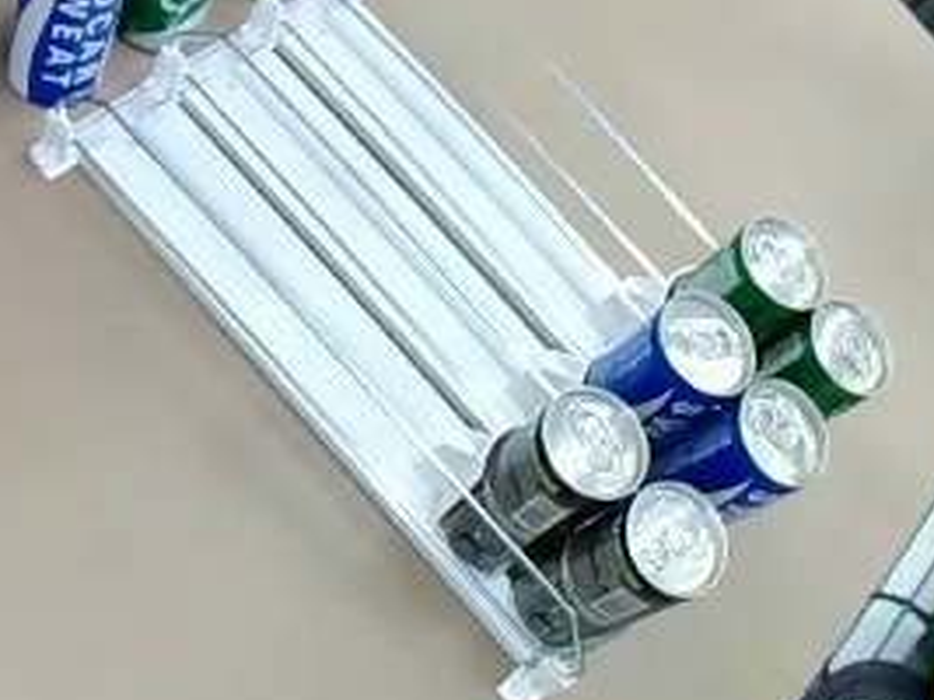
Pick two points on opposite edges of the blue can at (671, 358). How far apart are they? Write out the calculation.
True size ≈ 5.2 cm
Endpoints: (643, 325), (718, 412)
Size in the image = sqrt((718 - 643)^2 + (412 - 325)^2) = 115 px
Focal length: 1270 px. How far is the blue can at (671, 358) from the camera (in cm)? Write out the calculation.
Distance from the camera = focal length * true size / size in the image = 1270 * 5.2 / 115 = 57.4 cm
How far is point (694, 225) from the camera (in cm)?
76.1
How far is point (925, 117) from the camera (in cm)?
88.6
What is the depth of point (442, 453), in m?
0.642
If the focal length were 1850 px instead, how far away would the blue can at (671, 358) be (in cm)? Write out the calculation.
Distance from the camera = focal length * true size / size in the image = 1850 * 5.2 / 115 = 83.7 cm
